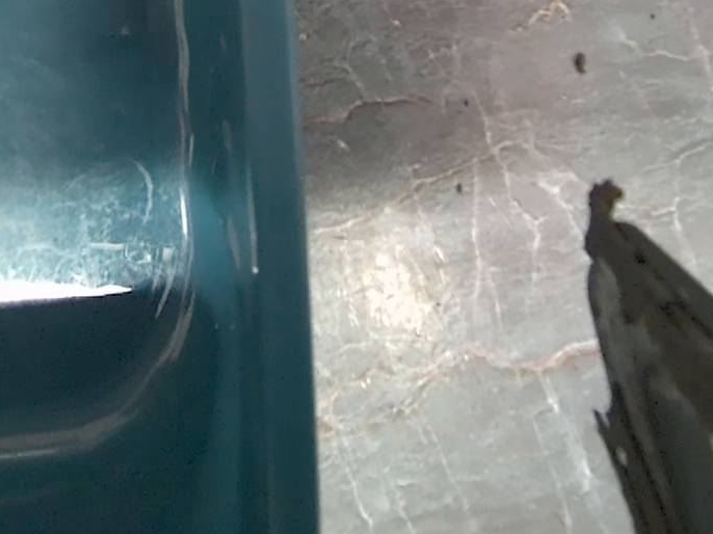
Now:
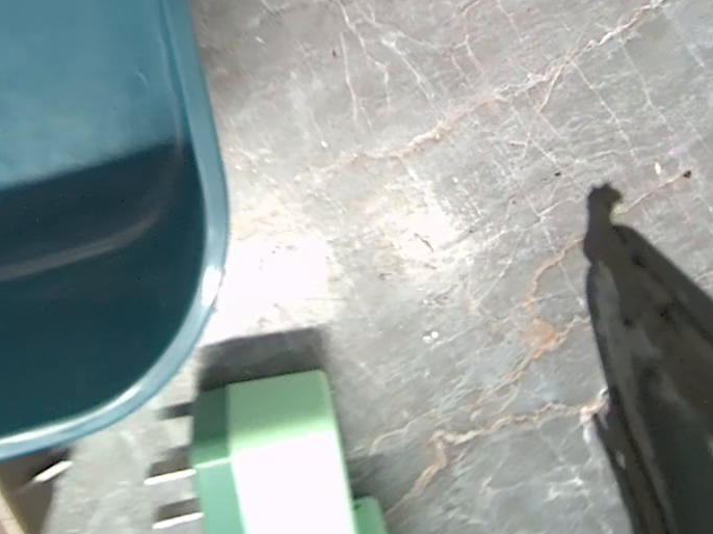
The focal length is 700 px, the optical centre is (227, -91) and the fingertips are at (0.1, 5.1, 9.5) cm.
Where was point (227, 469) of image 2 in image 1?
out of view
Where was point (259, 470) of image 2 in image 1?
out of view
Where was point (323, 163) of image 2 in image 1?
[413, 361]
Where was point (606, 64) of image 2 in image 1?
out of view
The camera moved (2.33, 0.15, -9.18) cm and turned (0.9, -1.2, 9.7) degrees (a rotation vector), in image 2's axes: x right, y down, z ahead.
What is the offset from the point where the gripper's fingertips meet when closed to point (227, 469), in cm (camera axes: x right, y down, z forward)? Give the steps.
In image 1: out of view, so can't triangulate
Depth ≈ 20.9 cm
Right of the camera ≈ 0.0 cm
Down from the camera ≈ 15.6 cm
From the fingertips = (right, down, depth) − fingertips = (0.0, 15.6, 20.9) − (0.1, 5.1, 9.5) = (-0.1, 10.5, 11.4) cm
Is that point where the fingertips would close? no
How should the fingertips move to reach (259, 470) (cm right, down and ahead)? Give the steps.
In image 1: out of view, so can't triangulate
Depth ≈ 20.8 cm
Right of the camera ≈ 0.9 cm
Down from the camera ≈ 15.6 cm
From the fingertips = (right, down, depth) − fingertips = (0.9, 15.6, 20.8) − (0.1, 5.1, 9.5) = (0.8, 10.5, 11.3) cm
Is that point where the fingertips would close? no
